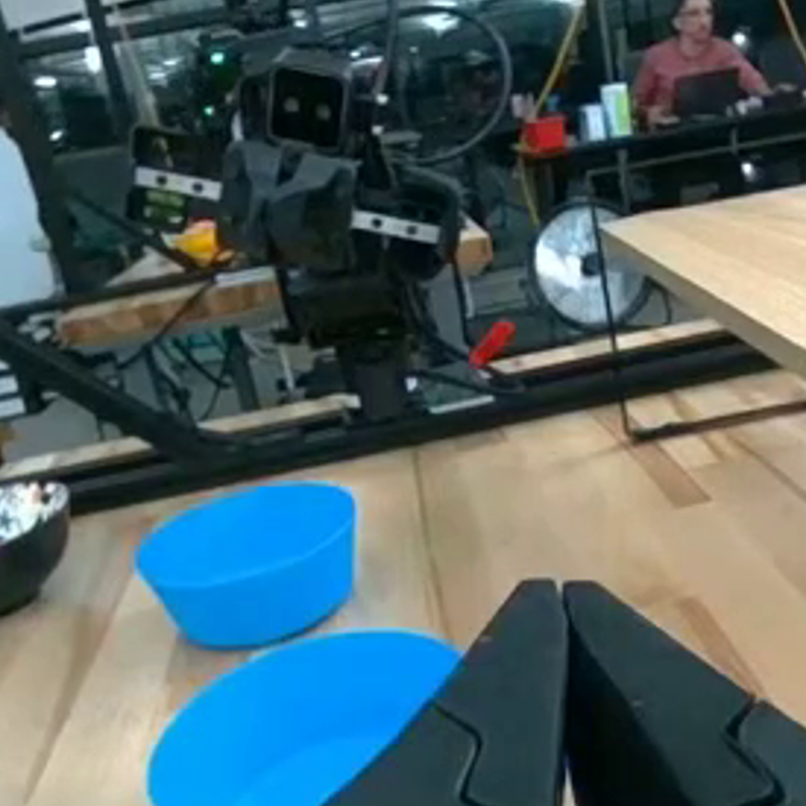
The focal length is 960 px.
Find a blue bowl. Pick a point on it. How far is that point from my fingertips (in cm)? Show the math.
Where the fingertips would meet: at (582, 636), depth: about 10.9 cm
Blue bowl: at (274, 534), depth: about 56.1 cm
Forward = object depth - fingertip depth = 56.1 - 10.9 = 45.2 cm
Right of the fingertips: about -13.7 cm
Down from the fingertips: about 1.7 cm
Total distance = sqrt(forward^2 + right^2 + down^2) = sqrt(45.2^2 + (-13.7)^2 + 1.7^2) = 47.3 cm
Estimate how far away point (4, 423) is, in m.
1.803
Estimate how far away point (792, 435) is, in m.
0.622
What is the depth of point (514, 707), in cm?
7.5
